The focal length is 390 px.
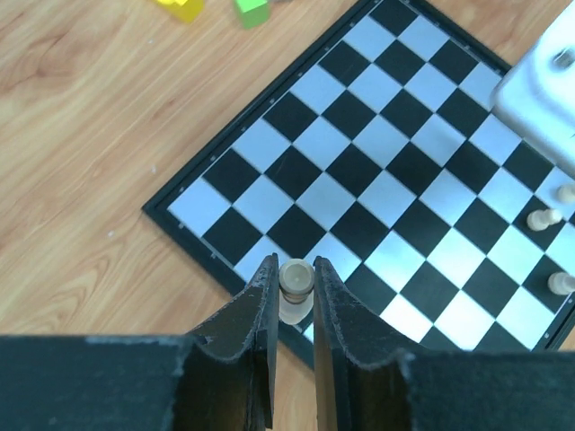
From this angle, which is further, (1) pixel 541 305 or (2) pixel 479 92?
(2) pixel 479 92

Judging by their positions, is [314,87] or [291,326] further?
[314,87]

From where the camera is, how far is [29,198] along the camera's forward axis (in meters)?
0.332

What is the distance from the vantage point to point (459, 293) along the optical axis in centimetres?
29.9

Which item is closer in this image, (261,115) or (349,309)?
(349,309)

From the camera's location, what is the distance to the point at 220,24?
372 mm

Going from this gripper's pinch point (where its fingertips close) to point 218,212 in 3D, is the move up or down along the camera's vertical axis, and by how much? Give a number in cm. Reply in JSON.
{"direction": "up", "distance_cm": 2.1}

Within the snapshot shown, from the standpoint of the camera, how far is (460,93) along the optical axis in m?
0.338

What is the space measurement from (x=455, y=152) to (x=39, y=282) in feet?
1.180

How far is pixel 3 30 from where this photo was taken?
1.200 ft

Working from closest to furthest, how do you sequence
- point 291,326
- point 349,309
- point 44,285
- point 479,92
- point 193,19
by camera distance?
point 349,309 < point 291,326 < point 44,285 < point 479,92 < point 193,19

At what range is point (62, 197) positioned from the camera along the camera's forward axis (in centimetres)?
33.2

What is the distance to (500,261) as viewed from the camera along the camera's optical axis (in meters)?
0.305

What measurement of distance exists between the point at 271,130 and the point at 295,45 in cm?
10.2

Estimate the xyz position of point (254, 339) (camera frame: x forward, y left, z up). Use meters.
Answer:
(0.076, 0.006, -0.024)

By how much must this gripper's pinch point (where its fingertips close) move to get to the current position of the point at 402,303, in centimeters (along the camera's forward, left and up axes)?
(14.7, -8.5, -5.0)

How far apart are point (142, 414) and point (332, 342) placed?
0.048 meters

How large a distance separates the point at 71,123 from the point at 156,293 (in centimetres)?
17.0

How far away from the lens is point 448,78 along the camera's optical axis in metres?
0.341

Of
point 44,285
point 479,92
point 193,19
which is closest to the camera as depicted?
point 44,285

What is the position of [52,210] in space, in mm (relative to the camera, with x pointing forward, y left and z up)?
(330, 196, 4)

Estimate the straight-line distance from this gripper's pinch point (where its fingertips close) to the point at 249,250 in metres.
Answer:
0.159

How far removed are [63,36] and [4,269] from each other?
216 millimetres

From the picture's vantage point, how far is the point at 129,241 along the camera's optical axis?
0.325m

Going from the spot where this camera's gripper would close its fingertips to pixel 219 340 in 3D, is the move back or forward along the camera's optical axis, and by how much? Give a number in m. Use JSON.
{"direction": "back", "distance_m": 0.076}

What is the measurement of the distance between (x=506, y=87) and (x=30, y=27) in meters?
0.417

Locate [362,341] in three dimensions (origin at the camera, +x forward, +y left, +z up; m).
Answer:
(0.073, -0.014, -0.024)
